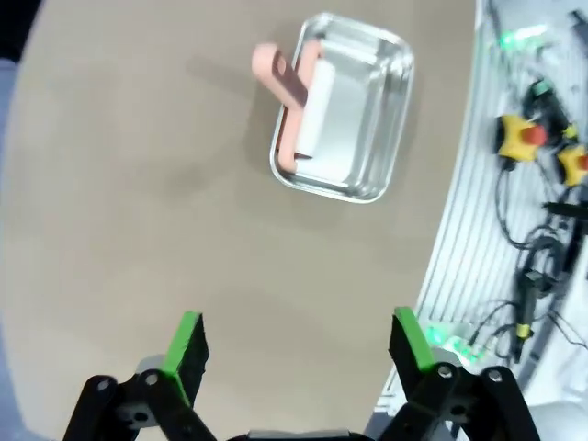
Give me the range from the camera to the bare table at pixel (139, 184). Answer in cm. 35.1 centimeters
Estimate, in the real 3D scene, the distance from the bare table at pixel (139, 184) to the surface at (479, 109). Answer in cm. 60.4 centimeters
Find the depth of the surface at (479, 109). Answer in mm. 557 millimeters
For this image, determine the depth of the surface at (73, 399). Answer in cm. 38.5 centimeters
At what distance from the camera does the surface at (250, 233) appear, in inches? 15.1 inches
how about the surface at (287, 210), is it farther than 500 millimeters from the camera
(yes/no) no
